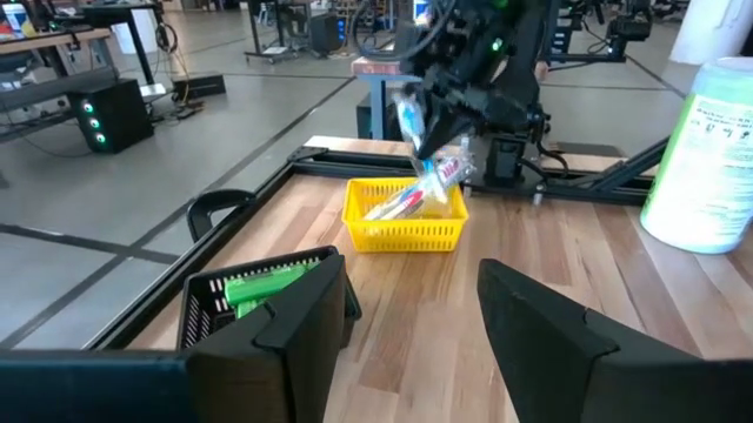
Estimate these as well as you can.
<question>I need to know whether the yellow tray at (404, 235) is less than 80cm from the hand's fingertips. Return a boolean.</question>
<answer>true</answer>
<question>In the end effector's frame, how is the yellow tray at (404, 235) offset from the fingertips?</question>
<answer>1.9cm right, 12.8cm down, 33.6cm forward</answer>
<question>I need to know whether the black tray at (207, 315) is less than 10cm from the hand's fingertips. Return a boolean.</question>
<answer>false</answer>
